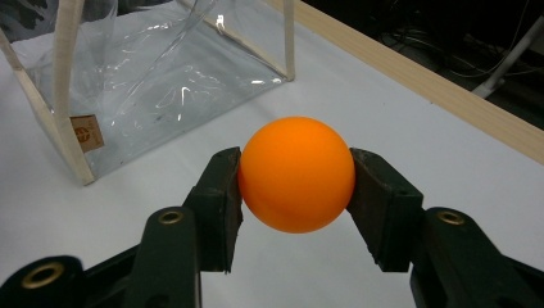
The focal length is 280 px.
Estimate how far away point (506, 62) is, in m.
1.269
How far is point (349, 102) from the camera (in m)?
0.325
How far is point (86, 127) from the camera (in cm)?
22.4
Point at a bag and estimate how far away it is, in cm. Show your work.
Location: (131, 76)
Opposite edges: (26, 92), (261, 92)
Apparent span = 261 - 26 = 235 px
True span ≈ 25.3 cm
Distance = focal length * true span / apparent span = 280 * 25.3 / 235 = 30.1 cm
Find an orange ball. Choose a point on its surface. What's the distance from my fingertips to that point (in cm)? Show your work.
Where the fingertips would meet: at (293, 169), depth ≈ 11.2 cm
Orange ball: at (297, 168), depth ≈ 7.9 cm
Forward = object depth - fingertip depth = 7.9 - 11.2 = -3.3 cm
Right of the fingertips ≈ -0.2 cm
Down from the fingertips ≈ -0.2 cm
Straight-line distance = sqrt(forward^2 + right^2 + down^2) = sqrt((-3.3)^2 + (-0.2)^2 + (-0.2)^2) = 3.3 cm
